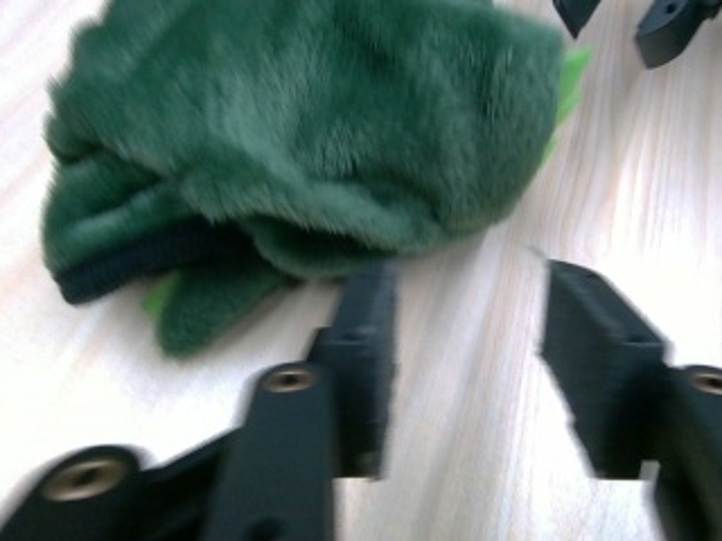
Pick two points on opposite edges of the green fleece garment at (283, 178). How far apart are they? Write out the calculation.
Real span ≈ 14.5 cm
Edge pixels: (55, 178), (531, 178)
Span in the image = 531 - 55 = 476 px
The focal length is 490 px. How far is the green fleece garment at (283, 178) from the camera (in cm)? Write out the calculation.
Depth = focal length * real span / span in the image = 490 * 14.5 / 476 = 14.9 cm
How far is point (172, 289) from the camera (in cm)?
15.7
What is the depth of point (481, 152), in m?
0.14
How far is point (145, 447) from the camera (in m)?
0.14
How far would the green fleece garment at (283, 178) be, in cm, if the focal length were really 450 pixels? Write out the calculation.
Depth = focal length * real span / span in the image = 450 * 14.5 / 476 = 13.7 cm
